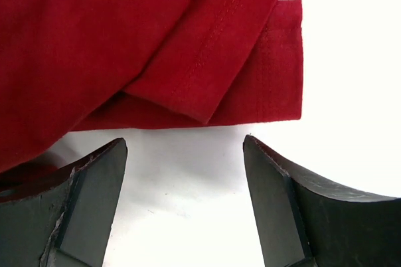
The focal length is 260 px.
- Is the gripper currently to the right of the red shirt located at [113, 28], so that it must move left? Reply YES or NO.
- YES.
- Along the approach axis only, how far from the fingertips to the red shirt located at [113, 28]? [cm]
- Approx. 3.7 centimeters.
